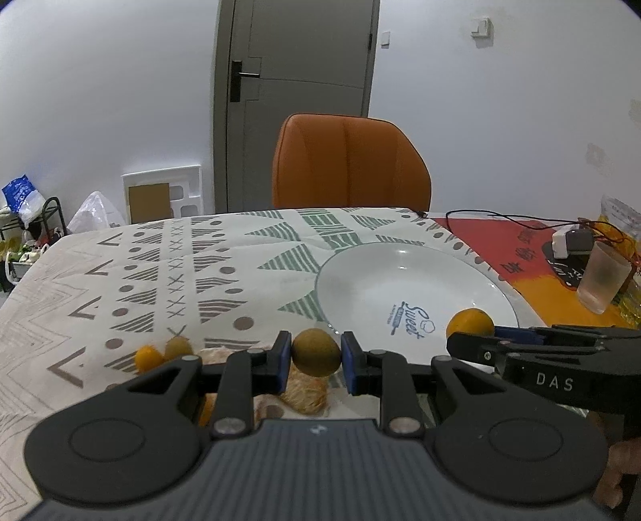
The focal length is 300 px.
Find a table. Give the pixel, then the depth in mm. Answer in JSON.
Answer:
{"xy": [120, 281], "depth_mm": 297}

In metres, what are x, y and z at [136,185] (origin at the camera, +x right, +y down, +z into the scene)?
(-0.969, -0.438, 1.339)

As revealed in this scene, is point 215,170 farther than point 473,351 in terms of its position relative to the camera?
Yes

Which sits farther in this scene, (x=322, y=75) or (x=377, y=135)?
(x=322, y=75)

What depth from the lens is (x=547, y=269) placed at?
1.433 feet

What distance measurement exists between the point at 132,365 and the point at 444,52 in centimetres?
138.3

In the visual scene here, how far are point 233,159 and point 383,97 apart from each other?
887 mm

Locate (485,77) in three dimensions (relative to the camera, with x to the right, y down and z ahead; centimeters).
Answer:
(59.8, -67.7, 77.7)

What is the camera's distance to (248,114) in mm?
1402

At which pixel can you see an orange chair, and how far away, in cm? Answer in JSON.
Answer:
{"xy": [349, 160], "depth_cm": 77.2}

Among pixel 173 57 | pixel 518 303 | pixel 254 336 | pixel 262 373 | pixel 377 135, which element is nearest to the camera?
pixel 262 373

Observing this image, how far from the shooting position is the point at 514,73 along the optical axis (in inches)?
25.85

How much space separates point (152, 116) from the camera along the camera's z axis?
1229mm

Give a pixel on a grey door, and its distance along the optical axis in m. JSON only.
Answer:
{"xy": [297, 80], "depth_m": 1.375}

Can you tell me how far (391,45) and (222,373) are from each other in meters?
1.722

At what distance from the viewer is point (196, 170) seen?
144.7cm

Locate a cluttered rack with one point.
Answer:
(32, 227)

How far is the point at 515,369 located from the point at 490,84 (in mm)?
1081

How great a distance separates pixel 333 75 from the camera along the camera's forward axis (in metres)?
1.412

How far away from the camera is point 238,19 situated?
42.91 inches

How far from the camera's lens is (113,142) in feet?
3.974
